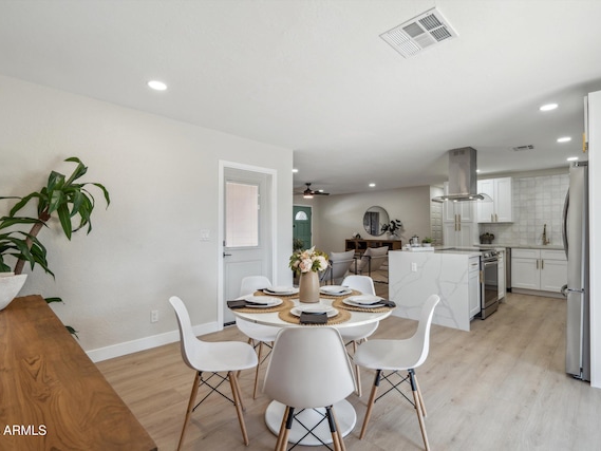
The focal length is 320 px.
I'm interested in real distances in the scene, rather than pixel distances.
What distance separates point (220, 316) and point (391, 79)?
3.14 metres

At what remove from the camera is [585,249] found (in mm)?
2594

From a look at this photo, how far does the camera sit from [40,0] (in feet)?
5.58

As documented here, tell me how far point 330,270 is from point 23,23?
17.3 feet

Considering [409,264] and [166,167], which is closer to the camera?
[166,167]

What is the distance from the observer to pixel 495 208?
6.39 meters

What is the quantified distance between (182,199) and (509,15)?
3204mm

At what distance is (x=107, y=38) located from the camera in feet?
6.59

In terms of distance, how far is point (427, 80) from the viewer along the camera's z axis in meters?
2.52

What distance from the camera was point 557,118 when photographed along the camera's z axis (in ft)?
10.9

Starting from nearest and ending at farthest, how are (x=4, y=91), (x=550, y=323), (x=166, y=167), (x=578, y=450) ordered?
(x=578, y=450)
(x=4, y=91)
(x=166, y=167)
(x=550, y=323)

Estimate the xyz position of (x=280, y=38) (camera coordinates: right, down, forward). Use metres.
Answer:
(-0.12, -1.18, 1.99)

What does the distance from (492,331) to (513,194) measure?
12.5ft

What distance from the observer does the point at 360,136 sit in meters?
4.07

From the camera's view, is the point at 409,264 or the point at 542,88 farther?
the point at 409,264

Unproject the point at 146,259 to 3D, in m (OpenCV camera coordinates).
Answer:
(-1.58, 0.35, 3.28)

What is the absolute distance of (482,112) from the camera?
3.17 m

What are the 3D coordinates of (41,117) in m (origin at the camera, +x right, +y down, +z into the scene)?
(-2.18, -0.91, 2.71)

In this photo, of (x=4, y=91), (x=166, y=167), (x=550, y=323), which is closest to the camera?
(x=4, y=91)

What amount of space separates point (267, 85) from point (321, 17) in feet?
3.07

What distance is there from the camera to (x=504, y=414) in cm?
210

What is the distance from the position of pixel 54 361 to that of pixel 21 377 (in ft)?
0.43

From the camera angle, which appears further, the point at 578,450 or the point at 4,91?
the point at 4,91
